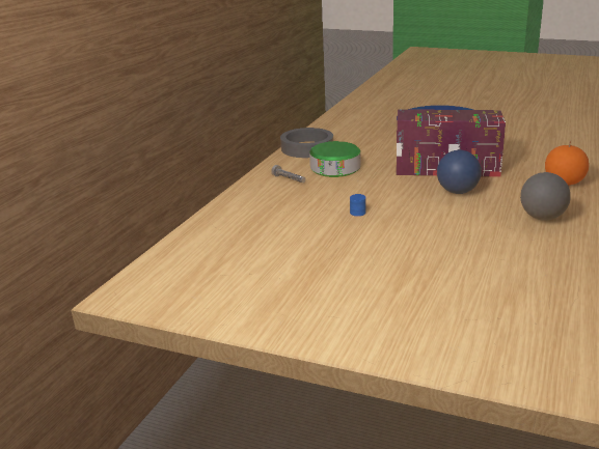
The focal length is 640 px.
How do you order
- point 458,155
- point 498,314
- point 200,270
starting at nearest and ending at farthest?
point 498,314 < point 200,270 < point 458,155

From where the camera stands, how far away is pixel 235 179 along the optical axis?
1.67m

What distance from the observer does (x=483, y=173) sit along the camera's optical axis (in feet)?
3.34

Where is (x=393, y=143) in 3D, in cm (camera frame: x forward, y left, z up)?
(118.0, -17.5, 15.0)

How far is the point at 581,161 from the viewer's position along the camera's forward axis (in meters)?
0.94

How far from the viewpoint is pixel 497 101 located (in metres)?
1.40

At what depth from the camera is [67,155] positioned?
1.12 meters

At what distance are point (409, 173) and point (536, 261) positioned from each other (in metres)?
0.31

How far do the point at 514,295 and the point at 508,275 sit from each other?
0.04m

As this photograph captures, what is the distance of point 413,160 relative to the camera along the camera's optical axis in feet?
3.37

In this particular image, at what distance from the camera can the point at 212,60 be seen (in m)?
1.49

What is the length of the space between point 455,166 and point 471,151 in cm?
9.5

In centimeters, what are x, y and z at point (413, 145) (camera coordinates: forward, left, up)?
(101.6, -18.3, 12.6)

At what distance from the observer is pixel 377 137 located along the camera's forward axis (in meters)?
1.22

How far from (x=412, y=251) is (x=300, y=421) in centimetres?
71.5

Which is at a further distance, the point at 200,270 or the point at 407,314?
the point at 200,270

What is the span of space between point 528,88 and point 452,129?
23.51 inches

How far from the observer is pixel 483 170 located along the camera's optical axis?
1016 mm

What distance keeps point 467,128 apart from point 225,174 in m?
0.77

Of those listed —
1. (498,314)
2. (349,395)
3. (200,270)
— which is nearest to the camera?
(498,314)

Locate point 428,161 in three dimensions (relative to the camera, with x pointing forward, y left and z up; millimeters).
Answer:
(1024, -208, 102)

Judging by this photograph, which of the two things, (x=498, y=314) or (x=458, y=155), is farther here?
(x=458, y=155)

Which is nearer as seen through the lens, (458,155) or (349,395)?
(458,155)
